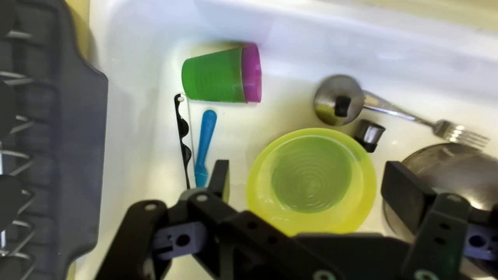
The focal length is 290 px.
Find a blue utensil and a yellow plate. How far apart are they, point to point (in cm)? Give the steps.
Blue utensil: at (210, 117), depth ≈ 44.0 cm
Yellow plate: at (312, 186), depth ≈ 42.2 cm
Offset in the image plane ≈ 18.5 cm
Depth offset = 44.0 − 42.2 = 1.8 cm
Straight-line distance = √(offset in the image plane² + depth offset²) = √(18.5² + 1.8²) = 18.6 cm
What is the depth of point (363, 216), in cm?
39.9
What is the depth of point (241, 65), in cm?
35.6
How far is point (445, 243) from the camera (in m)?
0.084
